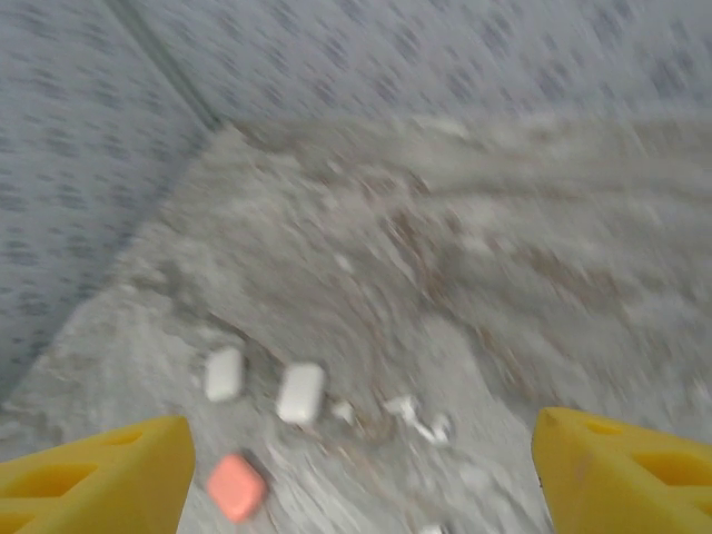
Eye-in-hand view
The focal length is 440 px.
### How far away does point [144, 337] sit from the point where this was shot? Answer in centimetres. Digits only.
59

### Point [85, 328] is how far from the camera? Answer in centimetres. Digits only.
66

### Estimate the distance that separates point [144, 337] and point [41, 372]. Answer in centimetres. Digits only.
19

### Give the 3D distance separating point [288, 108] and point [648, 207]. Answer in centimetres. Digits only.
58

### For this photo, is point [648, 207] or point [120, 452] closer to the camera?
point [120, 452]

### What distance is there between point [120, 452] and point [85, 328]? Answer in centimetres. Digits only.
70

